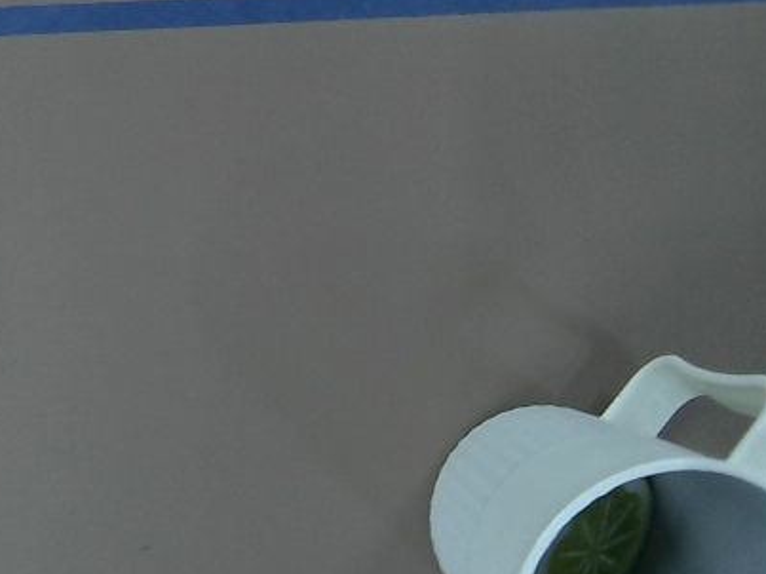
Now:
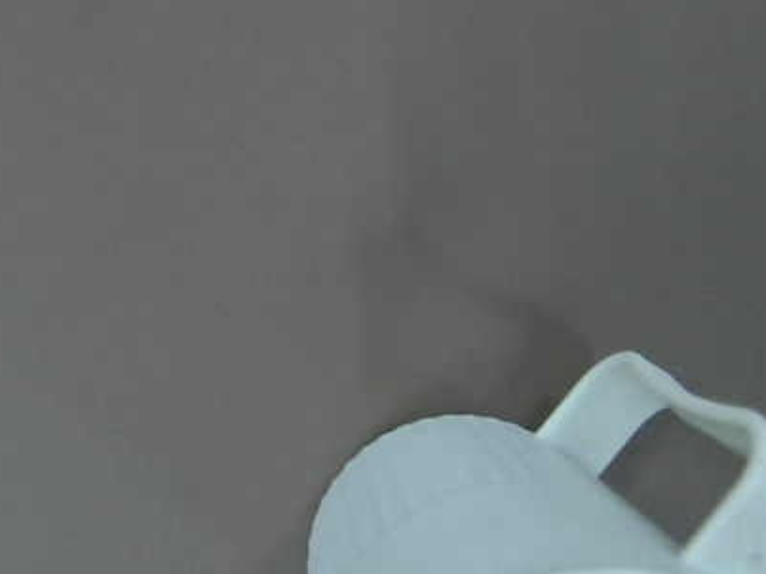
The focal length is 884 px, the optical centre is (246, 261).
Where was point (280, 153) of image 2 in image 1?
[413, 209]
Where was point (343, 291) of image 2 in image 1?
[457, 312]
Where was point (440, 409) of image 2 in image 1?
[527, 402]
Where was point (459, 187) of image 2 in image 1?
[541, 238]
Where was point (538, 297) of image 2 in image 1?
[598, 320]
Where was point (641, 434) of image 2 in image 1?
[673, 423]
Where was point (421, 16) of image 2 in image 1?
[515, 115]
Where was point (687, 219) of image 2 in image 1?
[702, 265]
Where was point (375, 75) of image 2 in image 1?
[482, 156]
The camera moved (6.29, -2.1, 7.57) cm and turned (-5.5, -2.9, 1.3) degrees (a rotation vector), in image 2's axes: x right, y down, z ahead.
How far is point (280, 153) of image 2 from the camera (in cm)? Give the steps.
Match in image 1: (413, 209)
Lens distortion: small
Corrected for the turn = (413, 209) rotated by (5.5, 2.9, -1.3) degrees = (460, 118)
Disparity in x = 460 − 280 = 180 px
Pixels from centre = 460 − 246 = 214 px
Depth = (focal length × move right − pixels from centre × move ahead) ÷ disparity = (884 × 6.29 − 214 × 7.57) ÷ 180 = (5560.36 − 1619.98) ÷ 180 = 3940.38 ÷ 180 = 21.9 cm
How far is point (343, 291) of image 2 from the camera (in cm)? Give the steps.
Match in image 1: (457, 312)
Lens distortion: small
Corrected for the turn = (457, 312) rotated by (5.5, 2.9, -1.3) degrees = (505, 222)
Disparity in x = 505 − 343 = 162 px
Pixels from centre = 505 − 246 = 259 px
Depth = (focal length × move right − pixels from centre × move ahead) ÷ disparity = (884 × 6.29 − 259 × 7.57) ÷ 162 = (5560.36 − 1960.63) ÷ 162 = 3599.73 ÷ 162 = 22.2 cm
